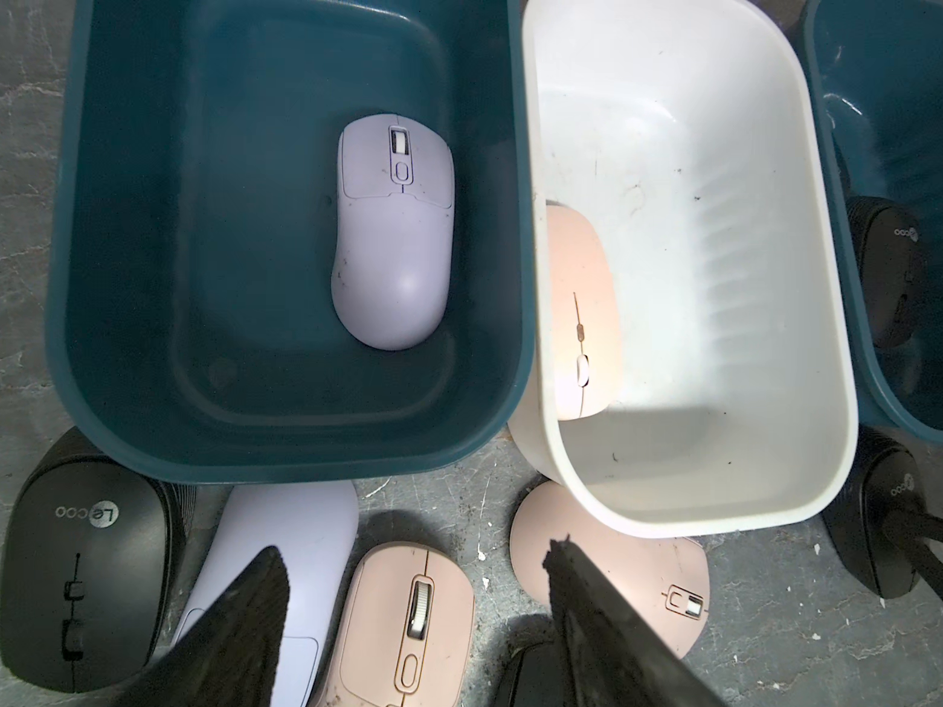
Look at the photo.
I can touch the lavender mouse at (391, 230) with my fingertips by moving 12 mm left, 49 mm up and 121 mm forward.
